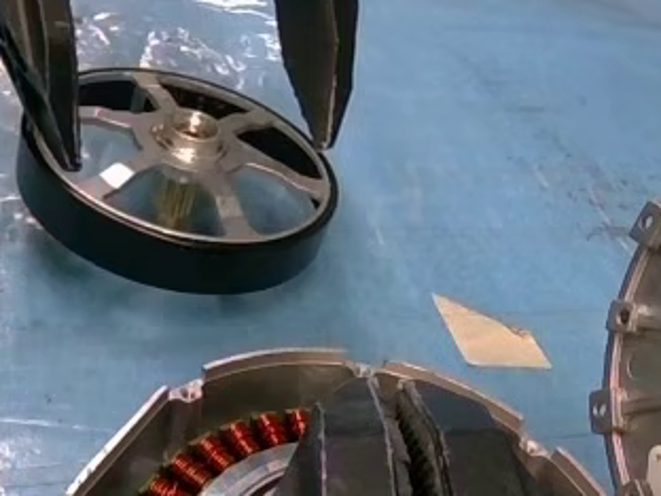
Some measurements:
What depth would a depth sensor at the camera report for the surface at <405, 261>?
(A) 51.1 centimetres
(B) 25.8 centimetres
(C) 36.3 centimetres
(D) 18.3 centimetres
=> (B) 25.8 centimetres
Estimate the camera's range to the surface at <9, 484>.
(A) 8.3 centimetres
(B) 4.3 centimetres
(C) 16.1 centimetres
=> (C) 16.1 centimetres
Judge whether the surface at <130, 429> lies more than 10 centimetres away from the camera.
(A) No
(B) Yes
=> (B) Yes
how far away is the surface at <126, 98> from the camera in this shot
(A) 34.6 centimetres
(B) 69.0 centimetres
(C) 24.5 centimetres
(D) 48.9 centimetres
=> (C) 24.5 centimetres
Give me the depth of the surface at <573, 266>.
(A) 59.5 centimetres
(B) 27.4 centimetres
(C) 40.4 centimetres
=> (B) 27.4 centimetres
